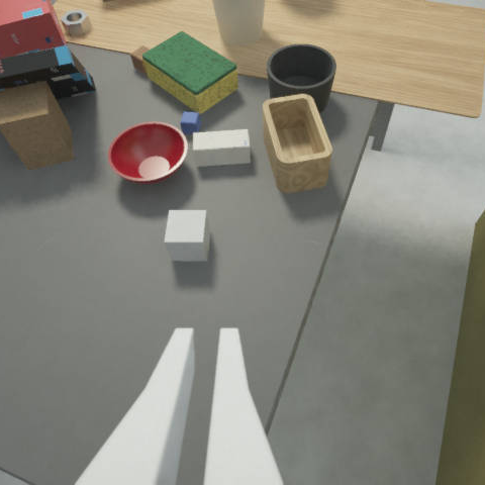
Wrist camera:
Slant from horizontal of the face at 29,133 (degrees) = 90
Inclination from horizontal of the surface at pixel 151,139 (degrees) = 49
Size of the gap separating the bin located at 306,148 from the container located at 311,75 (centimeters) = 0.5
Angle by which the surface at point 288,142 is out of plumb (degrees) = 90
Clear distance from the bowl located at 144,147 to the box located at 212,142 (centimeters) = 0.6
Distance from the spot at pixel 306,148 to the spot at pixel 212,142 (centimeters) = 10.0
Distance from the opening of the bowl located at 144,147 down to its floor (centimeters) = 2.7
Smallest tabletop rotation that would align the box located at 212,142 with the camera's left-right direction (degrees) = 3
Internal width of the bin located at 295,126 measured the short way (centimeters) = 4.1
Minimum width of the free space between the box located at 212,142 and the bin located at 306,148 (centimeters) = 1.7
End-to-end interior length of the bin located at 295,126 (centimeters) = 7.7
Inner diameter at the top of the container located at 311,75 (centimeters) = 6.8
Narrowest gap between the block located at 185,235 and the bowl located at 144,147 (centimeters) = 4.4
